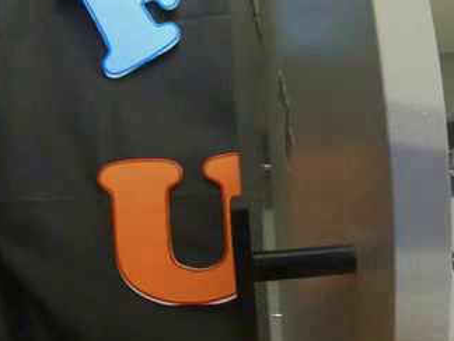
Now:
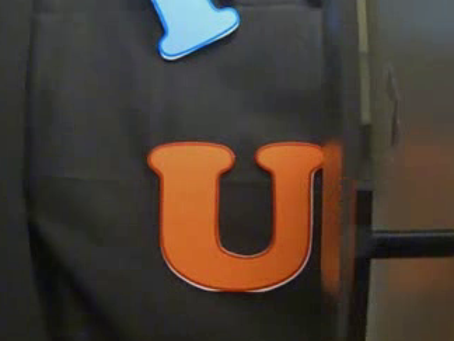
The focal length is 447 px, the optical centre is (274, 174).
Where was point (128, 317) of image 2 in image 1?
[92, 335]
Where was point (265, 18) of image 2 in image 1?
[206, 30]
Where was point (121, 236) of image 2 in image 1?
[79, 255]
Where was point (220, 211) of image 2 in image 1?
[172, 225]
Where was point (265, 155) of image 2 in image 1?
[212, 167]
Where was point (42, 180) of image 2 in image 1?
[0, 203]
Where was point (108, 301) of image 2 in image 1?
[73, 319]
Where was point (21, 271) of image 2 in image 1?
out of view
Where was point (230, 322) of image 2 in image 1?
[193, 334]
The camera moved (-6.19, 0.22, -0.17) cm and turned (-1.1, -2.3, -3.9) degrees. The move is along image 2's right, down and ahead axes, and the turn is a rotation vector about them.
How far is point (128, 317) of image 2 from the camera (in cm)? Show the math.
In image 1: (92, 335)
Lens distortion: too large to triangulate
Depth by eye ≈ 81.9 cm
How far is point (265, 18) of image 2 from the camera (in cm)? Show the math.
In image 1: (206, 30)
Lens distortion: too large to triangulate
Depth by eye ≈ 83.7 cm
